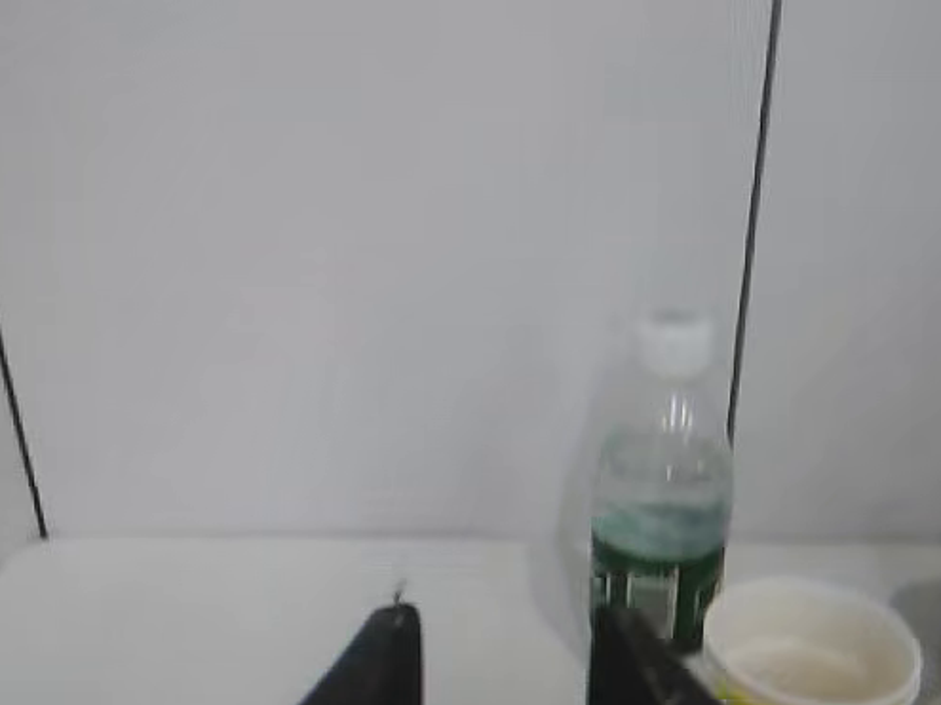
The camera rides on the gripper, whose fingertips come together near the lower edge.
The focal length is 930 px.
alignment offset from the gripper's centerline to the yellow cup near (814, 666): right 4.7 inches, then down 5.4 inches
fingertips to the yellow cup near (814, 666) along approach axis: 7.9 inches
